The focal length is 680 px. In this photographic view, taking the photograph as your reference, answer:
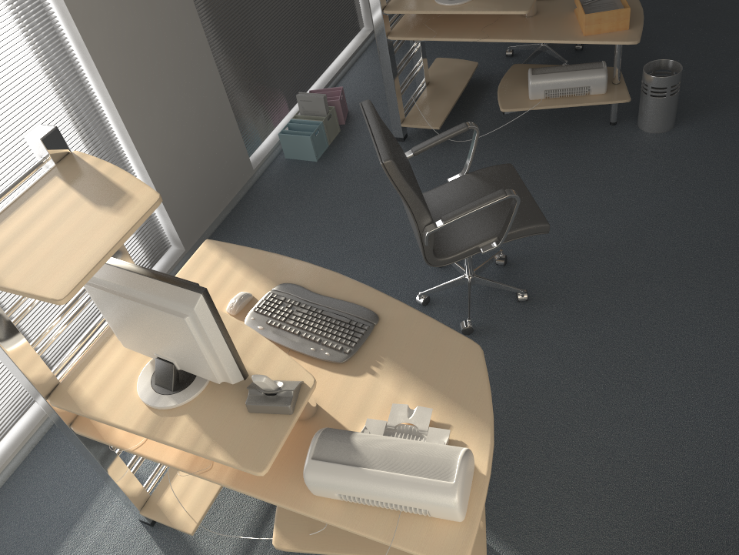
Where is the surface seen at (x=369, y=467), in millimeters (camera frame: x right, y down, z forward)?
(0, 504, 1812)

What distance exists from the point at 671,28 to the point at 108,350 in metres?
4.52

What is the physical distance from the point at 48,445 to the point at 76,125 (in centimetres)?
152

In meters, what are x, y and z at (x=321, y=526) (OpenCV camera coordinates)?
(-0.16, 0.86, 2.36)

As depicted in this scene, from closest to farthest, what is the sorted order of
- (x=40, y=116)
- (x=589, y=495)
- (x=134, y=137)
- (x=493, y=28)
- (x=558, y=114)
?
(x=589, y=495), (x=40, y=116), (x=134, y=137), (x=493, y=28), (x=558, y=114)

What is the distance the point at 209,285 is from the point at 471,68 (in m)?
2.88

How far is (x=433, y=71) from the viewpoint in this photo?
482 cm

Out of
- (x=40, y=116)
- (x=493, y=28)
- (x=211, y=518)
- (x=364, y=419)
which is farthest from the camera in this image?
(x=493, y=28)

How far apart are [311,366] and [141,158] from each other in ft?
6.09

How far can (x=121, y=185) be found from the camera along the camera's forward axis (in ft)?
6.27

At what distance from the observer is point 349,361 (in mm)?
2275

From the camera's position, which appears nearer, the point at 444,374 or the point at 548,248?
the point at 444,374

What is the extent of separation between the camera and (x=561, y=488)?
8.53ft

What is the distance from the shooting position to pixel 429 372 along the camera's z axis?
2184 millimetres

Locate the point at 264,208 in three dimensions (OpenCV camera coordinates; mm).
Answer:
(-656, -426, 4237)

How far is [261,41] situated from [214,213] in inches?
47.2

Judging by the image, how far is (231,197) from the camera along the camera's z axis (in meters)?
4.31

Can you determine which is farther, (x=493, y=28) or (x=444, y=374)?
(x=493, y=28)

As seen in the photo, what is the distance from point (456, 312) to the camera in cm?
333

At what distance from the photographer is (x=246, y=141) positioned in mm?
4473

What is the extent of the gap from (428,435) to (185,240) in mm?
2440

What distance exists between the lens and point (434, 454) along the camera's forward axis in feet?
5.90

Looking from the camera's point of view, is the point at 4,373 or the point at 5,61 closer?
the point at 5,61
